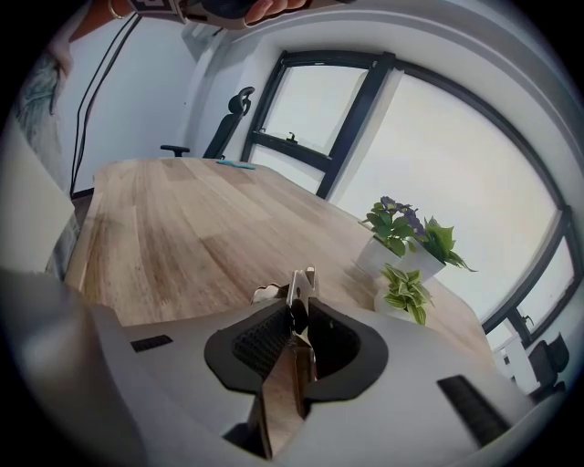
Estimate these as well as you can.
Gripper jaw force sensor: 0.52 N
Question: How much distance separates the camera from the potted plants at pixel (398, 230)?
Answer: 19.1 cm

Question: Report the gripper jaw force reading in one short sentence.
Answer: The gripper jaw force reads 0.52 N.

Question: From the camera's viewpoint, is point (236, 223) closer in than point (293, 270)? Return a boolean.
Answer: False

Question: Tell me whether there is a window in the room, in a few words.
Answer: Yes, there is.

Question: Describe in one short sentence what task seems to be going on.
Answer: The gripper seems to be handling a small shiny object at the tabletop.

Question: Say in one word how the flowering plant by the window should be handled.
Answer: Gently

